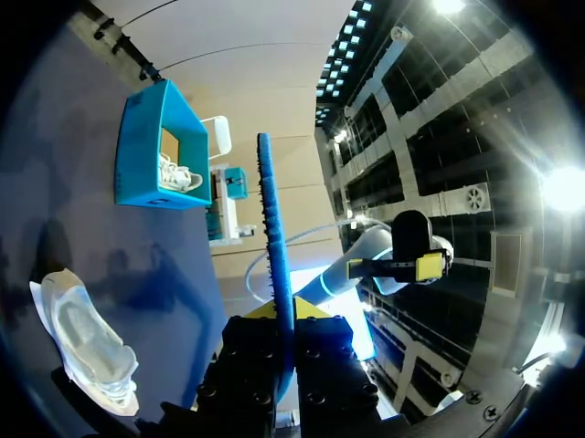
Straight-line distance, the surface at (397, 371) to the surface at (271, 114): 818 centimetres.
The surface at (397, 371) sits 454 centimetres from the camera.
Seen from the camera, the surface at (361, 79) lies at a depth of 425 centimetres.
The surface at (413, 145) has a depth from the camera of 371 centimetres.
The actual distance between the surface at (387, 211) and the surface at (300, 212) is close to 376 centimetres.
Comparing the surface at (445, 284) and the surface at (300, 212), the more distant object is the surface at (445, 284).
